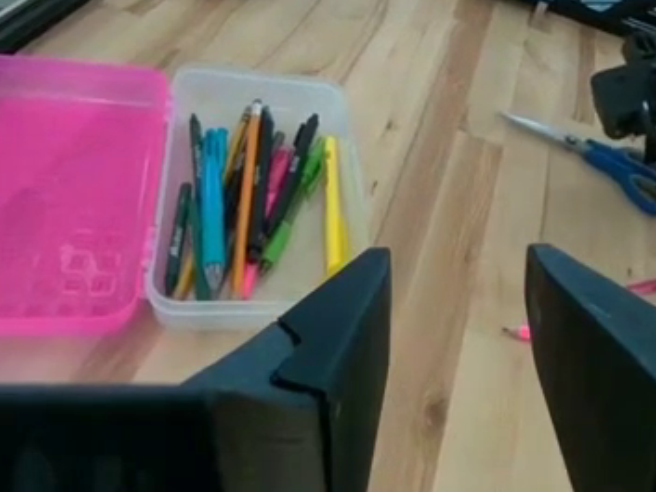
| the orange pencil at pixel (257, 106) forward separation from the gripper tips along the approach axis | 36.9 centimetres |
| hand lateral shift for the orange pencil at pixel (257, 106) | Left by 13.0 centimetres |
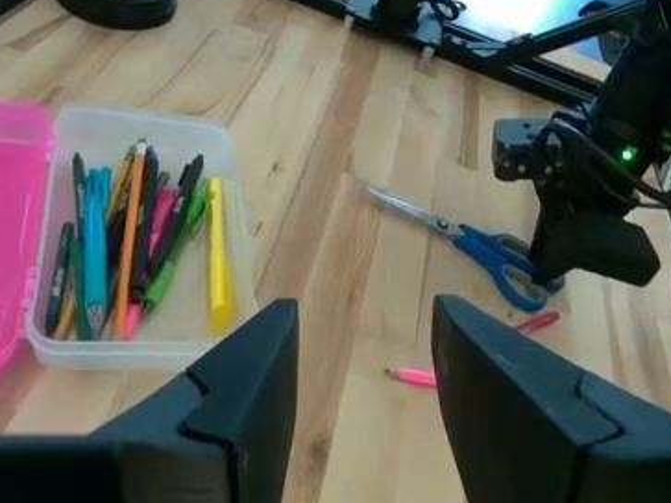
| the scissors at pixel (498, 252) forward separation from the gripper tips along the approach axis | 38.1 centimetres |
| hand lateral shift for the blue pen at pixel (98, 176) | Left by 16.8 centimetres |
